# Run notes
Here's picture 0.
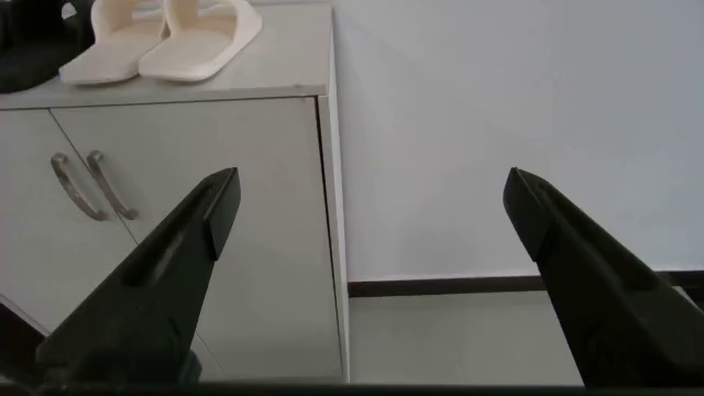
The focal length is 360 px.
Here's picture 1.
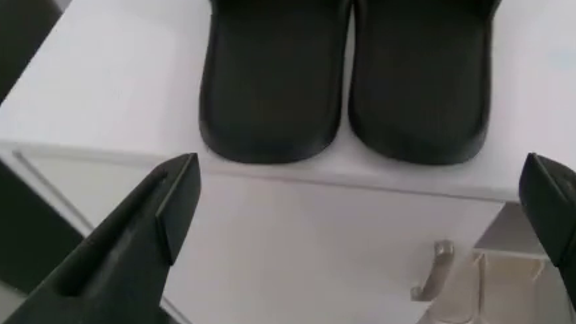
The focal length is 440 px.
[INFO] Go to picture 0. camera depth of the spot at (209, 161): 0.38 m.
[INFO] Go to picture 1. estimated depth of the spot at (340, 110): 0.24 m.
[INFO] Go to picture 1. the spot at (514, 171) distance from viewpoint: 0.23 m.
